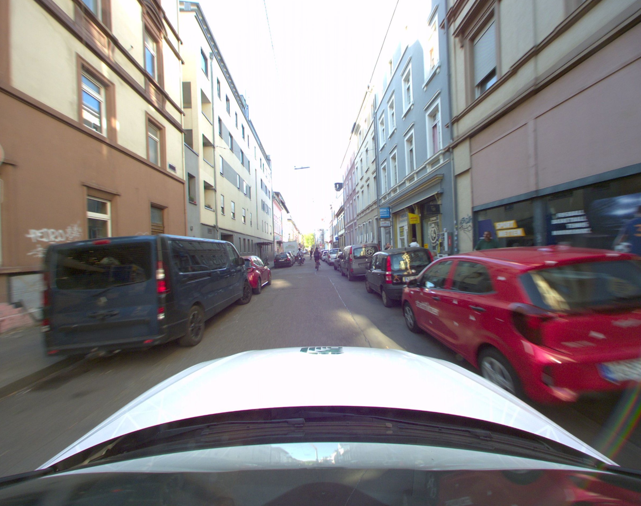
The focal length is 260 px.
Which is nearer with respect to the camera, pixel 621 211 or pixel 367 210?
pixel 621 211

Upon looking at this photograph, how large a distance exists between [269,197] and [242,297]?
36997mm

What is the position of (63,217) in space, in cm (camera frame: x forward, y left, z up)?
(650, 655, 90)

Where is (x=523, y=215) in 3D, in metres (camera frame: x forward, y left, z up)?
(7.44, -5.79, 1.07)

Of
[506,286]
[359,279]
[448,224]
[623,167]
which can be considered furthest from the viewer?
[359,279]

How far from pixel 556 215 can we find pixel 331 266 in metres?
18.6

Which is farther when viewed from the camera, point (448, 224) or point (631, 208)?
point (448, 224)

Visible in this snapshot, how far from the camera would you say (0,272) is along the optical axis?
5.12 m

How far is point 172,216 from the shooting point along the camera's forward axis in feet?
38.5

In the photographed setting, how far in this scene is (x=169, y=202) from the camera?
37.9 ft

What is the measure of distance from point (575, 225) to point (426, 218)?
304 inches

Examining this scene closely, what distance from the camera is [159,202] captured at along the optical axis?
10767 mm

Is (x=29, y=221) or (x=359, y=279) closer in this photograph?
(x=29, y=221)

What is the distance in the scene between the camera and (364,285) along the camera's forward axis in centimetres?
1109

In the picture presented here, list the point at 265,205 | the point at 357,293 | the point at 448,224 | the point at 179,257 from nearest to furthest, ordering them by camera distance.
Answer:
the point at 179,257
the point at 357,293
the point at 448,224
the point at 265,205

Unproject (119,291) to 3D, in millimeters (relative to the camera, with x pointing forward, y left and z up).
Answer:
(3767, 2951, -559)

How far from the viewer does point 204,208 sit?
50.3 feet

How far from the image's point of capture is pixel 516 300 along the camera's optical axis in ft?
7.64

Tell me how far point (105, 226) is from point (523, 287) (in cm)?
1082

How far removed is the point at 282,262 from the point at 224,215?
8.23m

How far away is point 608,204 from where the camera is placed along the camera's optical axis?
4814mm

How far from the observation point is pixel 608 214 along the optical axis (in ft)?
15.8

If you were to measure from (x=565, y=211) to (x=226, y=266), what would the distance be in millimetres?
8096
